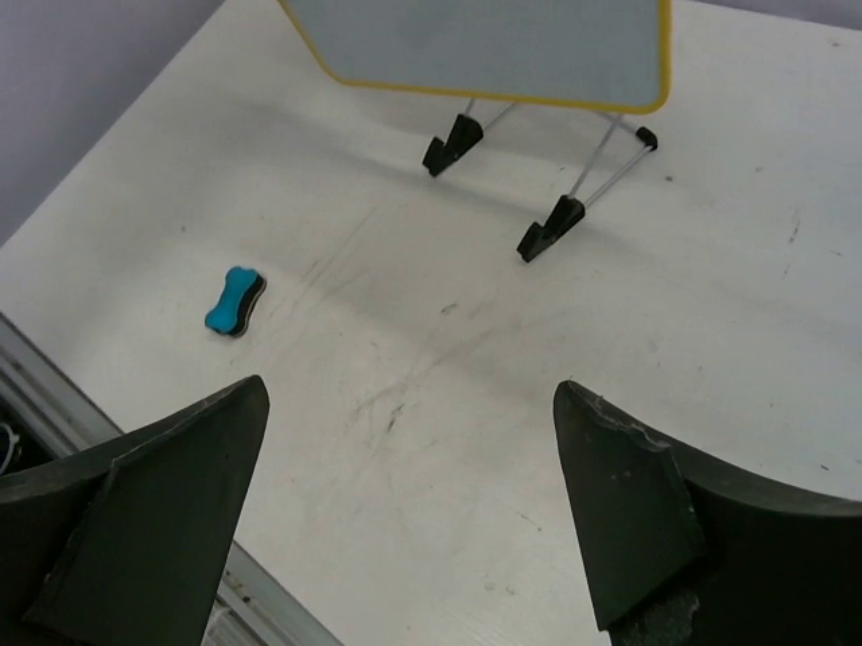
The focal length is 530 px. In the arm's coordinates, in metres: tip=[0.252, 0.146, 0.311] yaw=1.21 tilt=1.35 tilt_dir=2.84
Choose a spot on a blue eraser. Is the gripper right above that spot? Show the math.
Blue eraser: pixel (229, 316)
Where the gripper would land: (519, 516)
Gap right in the image ≈ -0.272 m
Gap up in the image ≈ 0.194 m
Image right, in the arm's axes = (cos(yaw), sin(yaw)) = (cos(1.21), sin(1.21)) = (0.353, 0.936)
Image up, in the arm's axes = (-sin(yaw), cos(yaw)) = (-0.936, 0.353)
Move = gap right × image right + gap up × image up = -0.272 × (0.353, 0.936) + 0.194 × (-0.936, 0.353) = (-0.278, -0.186) m
Target = tip + move = (0.252, 0.146) + (-0.278, -0.186) = (-0.026, -0.040) m
Length of the move = √((-0.278)² + (-0.186)²) = 0.334 m
Lined up (within 0.02 m)? 0.334 ≥ 0.02, so no
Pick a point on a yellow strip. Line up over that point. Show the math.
Yellow strip: pixel (663, 30)
Where the gripper would land: (519, 516)
Gap right in the image ≈ 0.116 m
Gap up in the image ≈ 0.219 m
Image right, in the arm's axes = (cos(yaw), sin(yaw)) = (cos(1.21), sin(1.21)) = (0.353, 0.936)
Image up, in the arm's axes = (-sin(yaw), cos(yaw)) = (-0.936, 0.353)
Move = gap right × image right + gap up × image up = 0.116 × (0.353, 0.936) + 0.219 × (-0.936, 0.353) = (-0.164, 0.186) m
Target = tip + move = (0.252, 0.146) + (-0.164, 0.186) = (0.088, 0.332) m
Length of the move = √((-0.164)² + 0.186²) = 0.248 m
Already lined up (within 0.02 m)? 0.248 ≥ 0.02, so no
